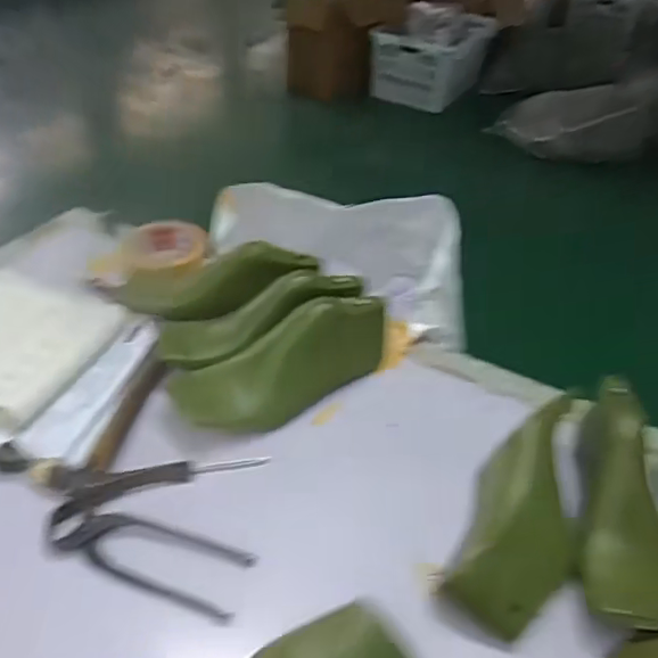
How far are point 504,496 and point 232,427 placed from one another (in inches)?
10.05

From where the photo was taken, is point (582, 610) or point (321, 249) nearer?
point (582, 610)

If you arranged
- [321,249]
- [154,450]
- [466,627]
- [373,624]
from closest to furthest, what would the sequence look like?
1. [373,624]
2. [466,627]
3. [154,450]
4. [321,249]

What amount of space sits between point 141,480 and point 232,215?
413 millimetres

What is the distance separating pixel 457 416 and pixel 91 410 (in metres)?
0.366

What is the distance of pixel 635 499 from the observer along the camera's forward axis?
53.5cm

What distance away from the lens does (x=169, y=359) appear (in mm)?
672

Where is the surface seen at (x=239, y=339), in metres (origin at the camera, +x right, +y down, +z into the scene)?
(-0.094, 0.011, 0.678)

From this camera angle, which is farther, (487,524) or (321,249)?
(321,249)

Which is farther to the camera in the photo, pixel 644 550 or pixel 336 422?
pixel 336 422

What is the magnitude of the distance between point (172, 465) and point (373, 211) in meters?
0.508

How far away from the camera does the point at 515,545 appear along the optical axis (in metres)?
0.521

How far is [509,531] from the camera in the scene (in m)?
0.527

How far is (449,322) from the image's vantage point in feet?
2.876

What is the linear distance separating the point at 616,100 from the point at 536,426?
2.419 meters

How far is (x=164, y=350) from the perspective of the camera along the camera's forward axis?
67.5 centimetres

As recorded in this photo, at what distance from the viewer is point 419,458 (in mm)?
654

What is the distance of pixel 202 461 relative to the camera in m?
0.597

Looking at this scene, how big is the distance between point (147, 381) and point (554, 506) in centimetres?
40.4

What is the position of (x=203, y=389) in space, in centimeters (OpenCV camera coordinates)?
(-12.0, 5.8, 61.9)

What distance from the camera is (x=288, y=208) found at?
90.8 centimetres

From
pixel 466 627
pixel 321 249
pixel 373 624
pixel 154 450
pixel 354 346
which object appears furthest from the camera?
pixel 321 249

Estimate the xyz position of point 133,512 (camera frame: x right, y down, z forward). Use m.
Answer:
(-0.168, 0.158, 0.555)
